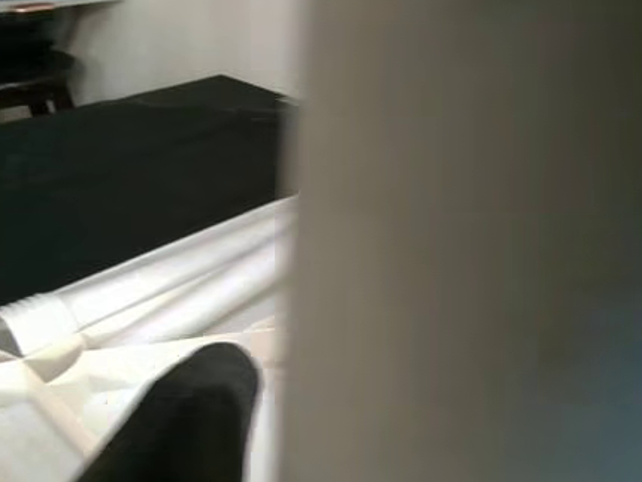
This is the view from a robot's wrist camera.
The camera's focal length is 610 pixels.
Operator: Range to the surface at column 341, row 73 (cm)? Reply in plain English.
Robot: The distance between the camera and the surface at column 341, row 73 comes out to 6.6 cm.
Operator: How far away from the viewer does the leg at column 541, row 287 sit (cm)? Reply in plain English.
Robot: Looking through the camera, the leg at column 541, row 287 is about 5.4 cm away.
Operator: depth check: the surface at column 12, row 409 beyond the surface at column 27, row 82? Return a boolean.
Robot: False
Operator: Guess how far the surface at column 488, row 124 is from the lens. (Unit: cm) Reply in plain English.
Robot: The distance from the camera to the surface at column 488, row 124 is 5.5 cm.
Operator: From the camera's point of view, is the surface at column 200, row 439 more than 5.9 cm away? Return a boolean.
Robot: True
